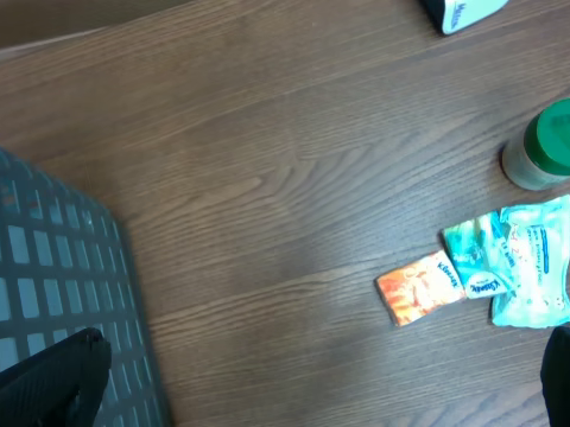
(1) tcp to the orange packet along the approach axis, how far
Spell it out.
Solution: twenty-four centimetres
(2) how far is the jar off the gripper centerline, left or right? Spell it out.
Solution: twenty-two centimetres to the right
(3) How far to the side of the end effector does the orange packet lie? Spell it out.
Solution: eleven centimetres to the right
(4) Tell me the along-axis distance from the gripper's tips to the jar. Spell it out.
Solution: twenty-six centimetres
